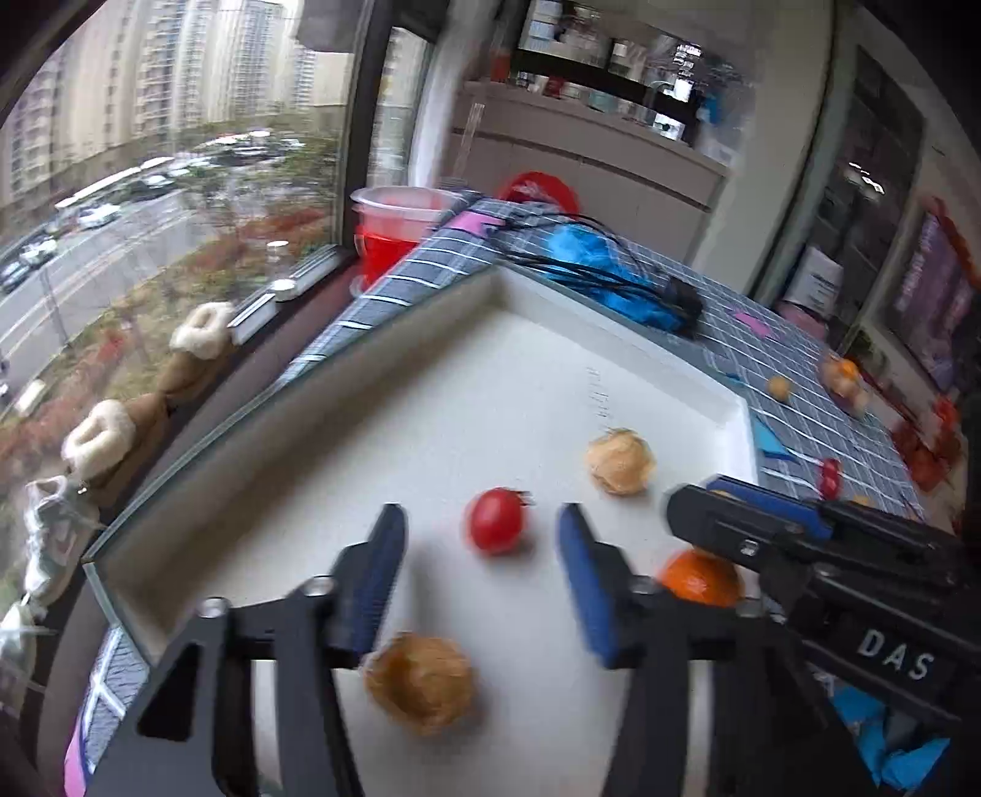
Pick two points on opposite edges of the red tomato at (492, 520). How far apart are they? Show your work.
Actual size: about 2.0 cm
Edges: (466, 518), (523, 523)
Size in the image = sqrt((523 - 466)^2 + (523 - 518)^2) = 57 px
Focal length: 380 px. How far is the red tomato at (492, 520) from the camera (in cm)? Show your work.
Distance = focal length * actual size / size in the image = 380 * 2.0 / 57 = 13.3 cm
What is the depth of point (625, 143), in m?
1.100
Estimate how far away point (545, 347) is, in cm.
24.7
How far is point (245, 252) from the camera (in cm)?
78.3
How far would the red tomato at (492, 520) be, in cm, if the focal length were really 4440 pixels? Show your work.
Distance = focal length * actual size / size in the image = 4440 * 2.0 / 57 = 155.8 cm
